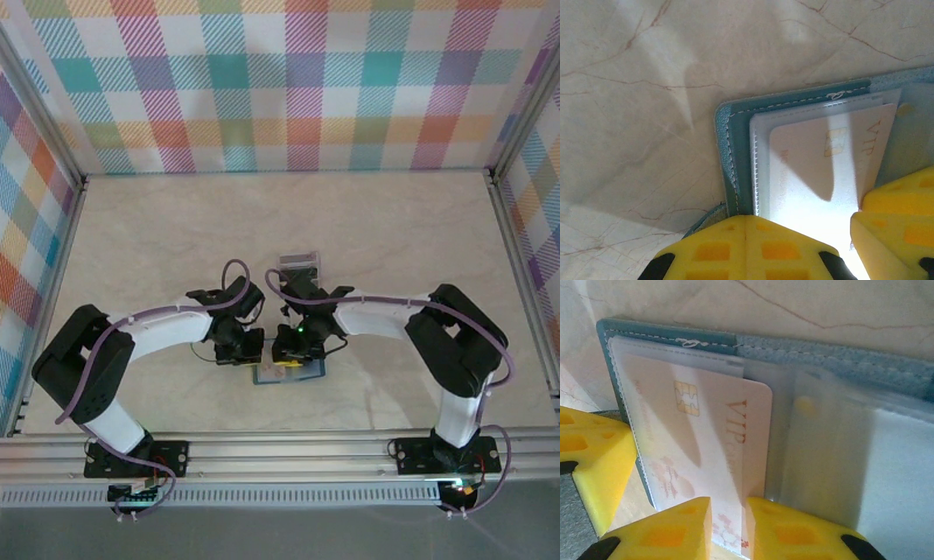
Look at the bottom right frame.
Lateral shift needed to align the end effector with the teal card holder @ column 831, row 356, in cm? Right 2.3 cm
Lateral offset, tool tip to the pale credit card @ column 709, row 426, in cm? Left 0.7 cm
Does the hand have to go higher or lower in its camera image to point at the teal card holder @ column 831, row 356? Up
